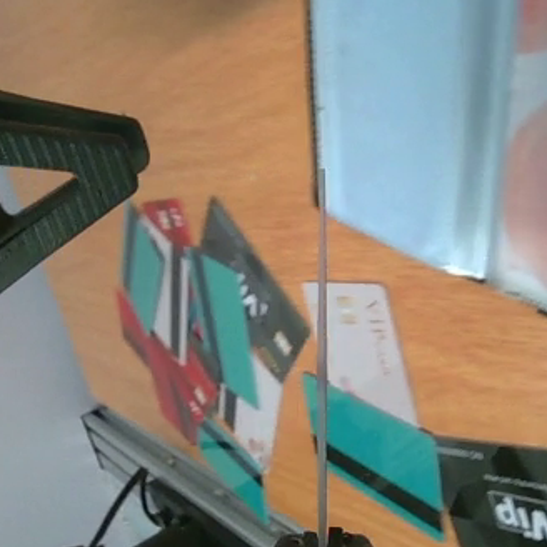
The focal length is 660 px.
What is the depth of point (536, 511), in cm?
21.8
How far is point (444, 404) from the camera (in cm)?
23.6
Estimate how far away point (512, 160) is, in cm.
16.3
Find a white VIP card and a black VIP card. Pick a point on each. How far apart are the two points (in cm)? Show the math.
White VIP card: at (366, 364), depth ~ 26.5 cm
Black VIP card: at (277, 324), depth ~ 31.2 cm
Gap in the image plane ~ 4.2 cm
Depth gap = 31.2 - 26.5 = 4.7 cm
Straight-line distance = sqrt(gap in the image plane**2 + depth gap**2) = sqrt(4.2**2 + 4.7**2) = 6.3 cm
